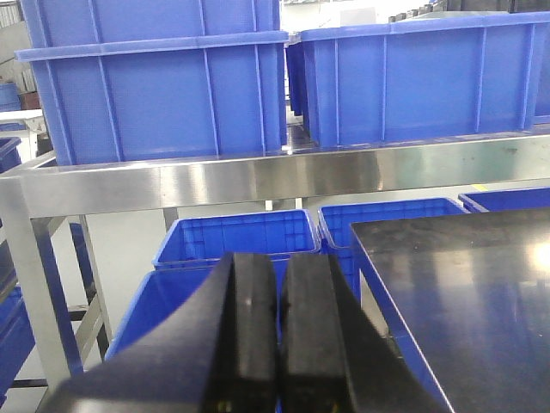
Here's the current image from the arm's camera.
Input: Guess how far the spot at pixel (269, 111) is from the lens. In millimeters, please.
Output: 581 millimeters
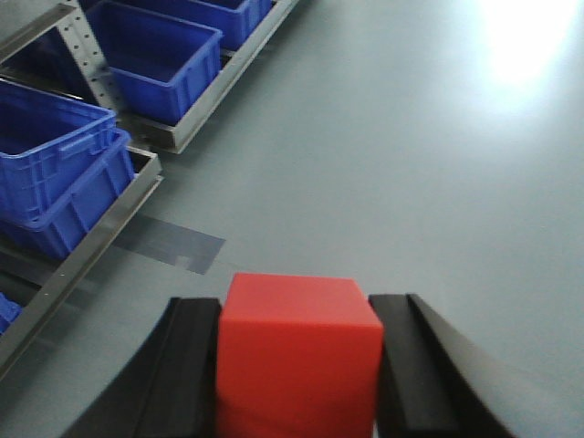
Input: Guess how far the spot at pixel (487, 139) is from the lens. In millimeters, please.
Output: 1540 millimeters
